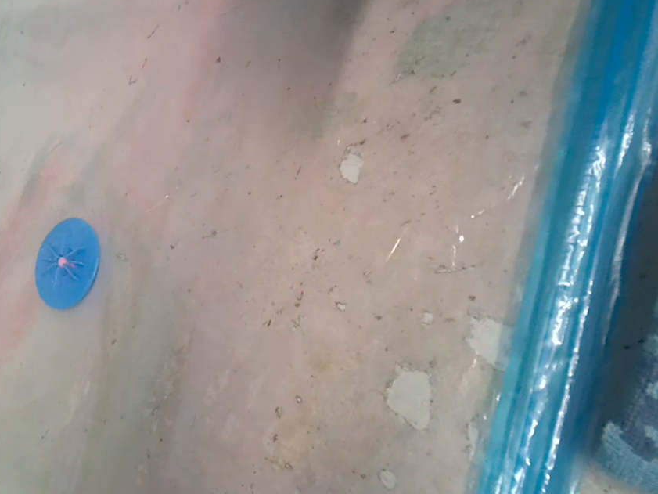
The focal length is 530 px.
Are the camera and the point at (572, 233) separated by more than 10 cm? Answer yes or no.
Yes
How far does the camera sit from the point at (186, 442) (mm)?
243 mm, roughly.
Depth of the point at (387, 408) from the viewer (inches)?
Depth: 8.7 in.
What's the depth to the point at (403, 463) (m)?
Estimated at 0.214 m.
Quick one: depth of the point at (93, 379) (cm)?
27.1 cm, roughly.
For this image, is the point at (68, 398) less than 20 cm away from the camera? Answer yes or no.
No
